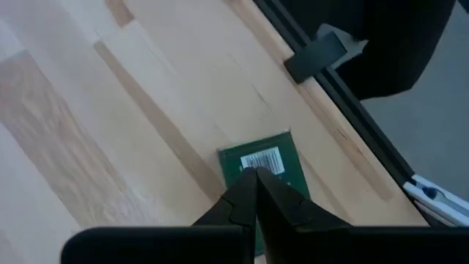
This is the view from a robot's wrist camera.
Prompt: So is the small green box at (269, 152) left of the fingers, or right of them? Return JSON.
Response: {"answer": "right"}

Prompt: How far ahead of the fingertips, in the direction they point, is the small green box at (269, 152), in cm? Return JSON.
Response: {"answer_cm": 6.1}

